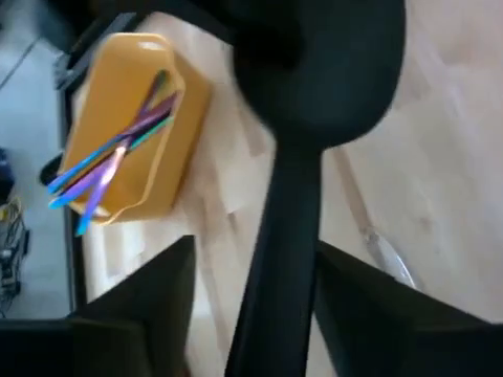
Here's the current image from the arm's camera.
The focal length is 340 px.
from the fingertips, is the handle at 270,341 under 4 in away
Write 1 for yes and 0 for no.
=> 1
